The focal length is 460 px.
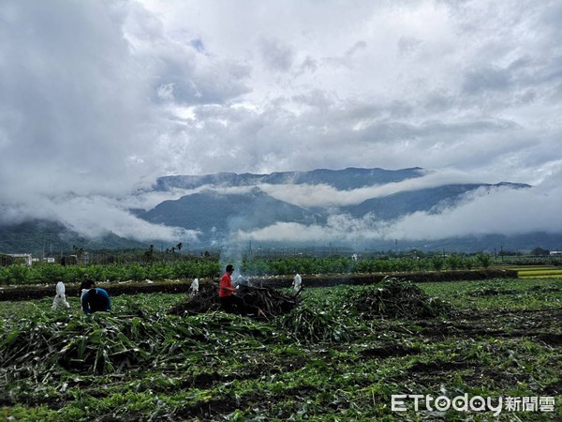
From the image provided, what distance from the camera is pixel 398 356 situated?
28.6 ft

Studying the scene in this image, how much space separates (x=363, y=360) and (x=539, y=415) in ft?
10.6

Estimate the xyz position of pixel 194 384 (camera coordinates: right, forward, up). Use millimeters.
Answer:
(-1306, 6891, -2619)

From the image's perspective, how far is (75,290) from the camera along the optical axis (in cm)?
2539

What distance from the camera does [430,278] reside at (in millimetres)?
36531

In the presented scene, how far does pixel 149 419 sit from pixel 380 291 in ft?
33.3

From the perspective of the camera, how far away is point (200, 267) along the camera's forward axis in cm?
3331

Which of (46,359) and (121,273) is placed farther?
(121,273)

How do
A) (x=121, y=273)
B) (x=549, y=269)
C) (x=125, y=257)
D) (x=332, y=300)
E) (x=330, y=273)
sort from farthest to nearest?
1. (x=125, y=257)
2. (x=549, y=269)
3. (x=330, y=273)
4. (x=121, y=273)
5. (x=332, y=300)

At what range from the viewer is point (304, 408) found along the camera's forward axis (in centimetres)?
583

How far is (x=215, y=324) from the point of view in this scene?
10.3 meters

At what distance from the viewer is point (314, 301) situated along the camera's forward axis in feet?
51.4

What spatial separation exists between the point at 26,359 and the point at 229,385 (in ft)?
12.1

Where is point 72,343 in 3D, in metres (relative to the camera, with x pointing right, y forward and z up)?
(-3.62, 7.94, -2.30)

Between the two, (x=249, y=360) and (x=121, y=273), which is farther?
(x=121, y=273)

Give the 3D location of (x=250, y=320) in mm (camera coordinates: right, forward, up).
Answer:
(-754, 11328, -2704)

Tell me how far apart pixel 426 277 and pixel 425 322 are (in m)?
25.3

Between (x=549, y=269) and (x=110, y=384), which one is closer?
(x=110, y=384)

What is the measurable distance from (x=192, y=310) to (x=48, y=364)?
5.53 m

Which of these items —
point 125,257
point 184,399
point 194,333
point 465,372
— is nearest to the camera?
point 184,399

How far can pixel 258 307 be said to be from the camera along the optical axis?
41.4 ft

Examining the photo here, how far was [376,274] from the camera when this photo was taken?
118ft

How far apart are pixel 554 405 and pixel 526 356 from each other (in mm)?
2606
